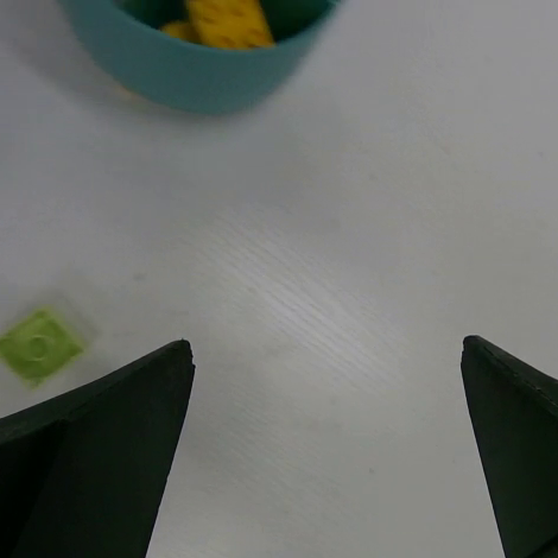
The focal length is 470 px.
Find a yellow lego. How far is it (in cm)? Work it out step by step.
Pixel: (228, 24)
Edges: (192, 24), (267, 24)
Size in the image = 267 − 192 = 75 px
Real size ≈ 3.6 cm
Distance = focal length × real size / size in the image = 470 × 3.6 / 75 = 22.6 cm
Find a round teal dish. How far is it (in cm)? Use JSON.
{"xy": [194, 77], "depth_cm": 22.6}
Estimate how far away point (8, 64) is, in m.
0.256
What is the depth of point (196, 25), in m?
0.221
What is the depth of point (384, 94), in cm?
34.3
